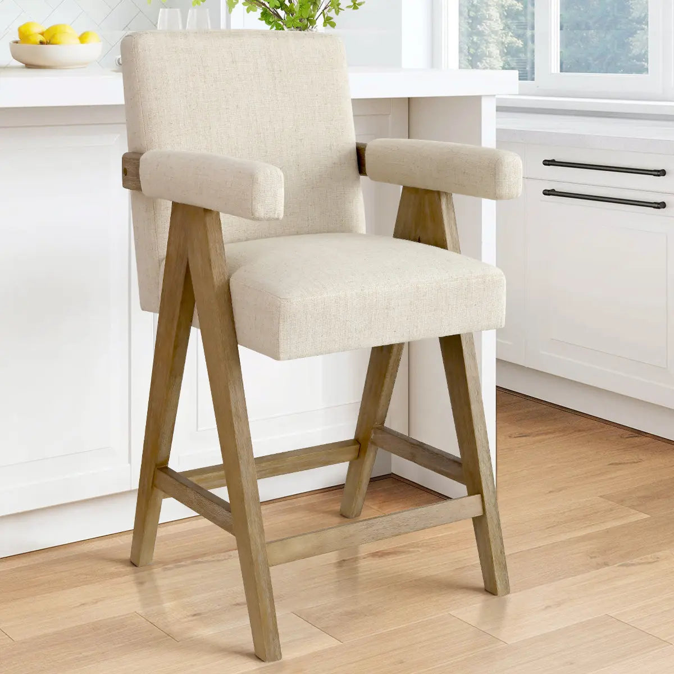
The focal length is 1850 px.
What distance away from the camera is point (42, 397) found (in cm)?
387

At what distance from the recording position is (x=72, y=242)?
384cm

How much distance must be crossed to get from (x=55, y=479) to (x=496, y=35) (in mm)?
4189

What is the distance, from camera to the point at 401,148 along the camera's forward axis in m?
3.58

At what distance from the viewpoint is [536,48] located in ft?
23.7

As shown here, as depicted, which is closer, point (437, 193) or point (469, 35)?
point (437, 193)

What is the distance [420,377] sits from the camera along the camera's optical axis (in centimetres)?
466

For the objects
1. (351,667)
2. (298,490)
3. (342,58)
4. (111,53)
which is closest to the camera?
(351,667)

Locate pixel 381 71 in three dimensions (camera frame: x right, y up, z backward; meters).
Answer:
(0.10, 0.59, -4.12)

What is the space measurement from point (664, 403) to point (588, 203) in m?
0.67

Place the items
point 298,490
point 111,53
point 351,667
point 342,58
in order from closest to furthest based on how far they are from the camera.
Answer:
point 351,667
point 342,58
point 298,490
point 111,53

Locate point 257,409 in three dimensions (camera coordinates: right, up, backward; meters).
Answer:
(-0.19, -0.17, -4.34)

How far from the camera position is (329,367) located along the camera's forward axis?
4503 millimetres

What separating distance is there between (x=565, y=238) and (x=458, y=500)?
2441 mm

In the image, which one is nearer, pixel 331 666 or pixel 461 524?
pixel 331 666

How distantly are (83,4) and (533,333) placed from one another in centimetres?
289

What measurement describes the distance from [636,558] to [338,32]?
458 cm

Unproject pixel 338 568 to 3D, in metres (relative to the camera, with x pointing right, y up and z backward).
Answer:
(0.00, -0.48, -3.82)

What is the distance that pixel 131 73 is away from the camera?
132 inches

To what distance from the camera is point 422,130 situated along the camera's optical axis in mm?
4459

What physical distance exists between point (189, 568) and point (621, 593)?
0.89 m

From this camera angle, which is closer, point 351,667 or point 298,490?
point 351,667

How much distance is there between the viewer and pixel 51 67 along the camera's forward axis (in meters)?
4.23
